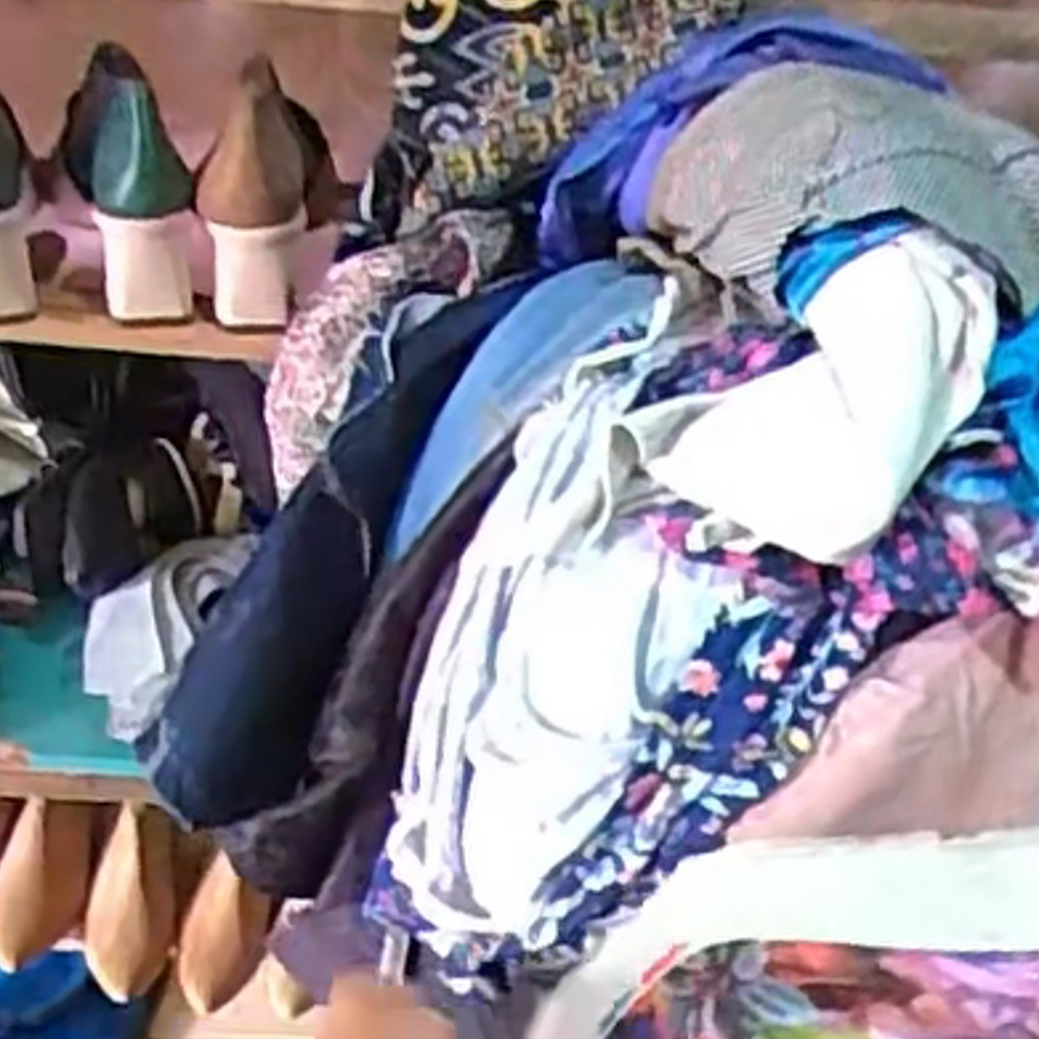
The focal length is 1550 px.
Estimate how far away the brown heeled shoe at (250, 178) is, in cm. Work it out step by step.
Edges: (247, 61), (255, 332)
Real size across the line of sight ≈ 15.8 cm
Apparent size = √((255 - 247)² + (332 - 61)²) = 271 px
Distance from the camera = focal length · real size / apparent size = 1550 · 15.8 / 271 = 90.4 cm
